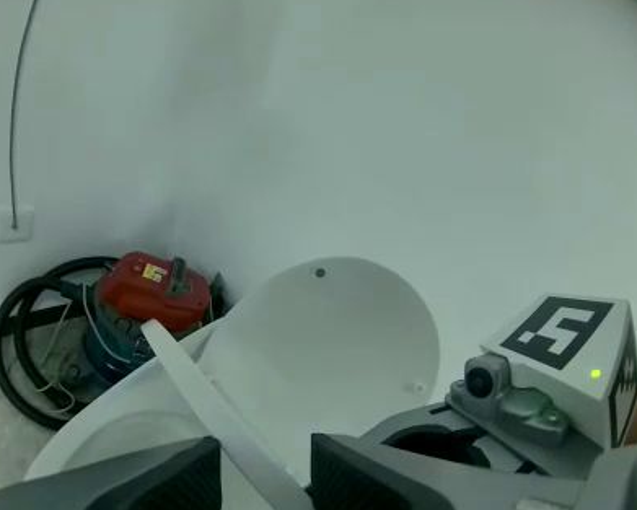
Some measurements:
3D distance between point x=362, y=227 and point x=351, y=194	9.7 centimetres
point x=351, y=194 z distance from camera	72.4 centimetres
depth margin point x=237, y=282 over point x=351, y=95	11.1 centimetres
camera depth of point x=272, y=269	78.9 centimetres
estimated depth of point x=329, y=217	74.0 centimetres
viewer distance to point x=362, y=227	72.1 centimetres
